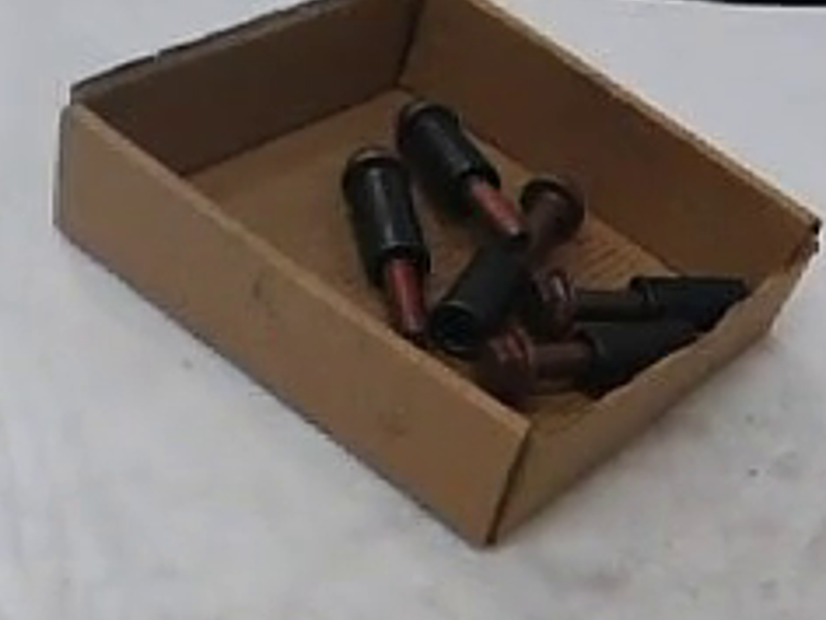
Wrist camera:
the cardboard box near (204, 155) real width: 162 millimeters
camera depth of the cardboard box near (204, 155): 482 millimeters
